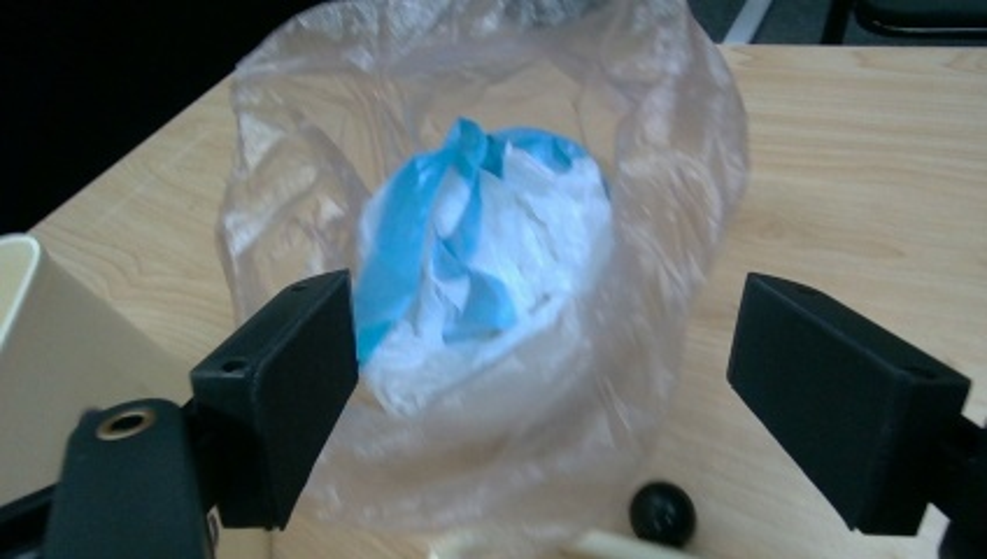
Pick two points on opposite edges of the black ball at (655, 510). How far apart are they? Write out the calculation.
True span ≈ 2.3 cm
Edges: (631, 504), (694, 520)
Span in the image = sqrt((694 - 631)^2 + (520 - 504)^2) = 65 px
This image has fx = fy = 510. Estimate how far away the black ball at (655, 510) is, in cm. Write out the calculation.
Distance = focal length * true span / span in the image = 510 * 2.3 / 65 = 18.0 cm
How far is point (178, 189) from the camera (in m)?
0.465
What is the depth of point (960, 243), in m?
0.246
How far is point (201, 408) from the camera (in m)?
0.064
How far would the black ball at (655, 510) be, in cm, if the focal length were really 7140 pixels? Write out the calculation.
Distance = focal length * true span / span in the image = 7140 * 2.3 / 65 = 252.6 cm
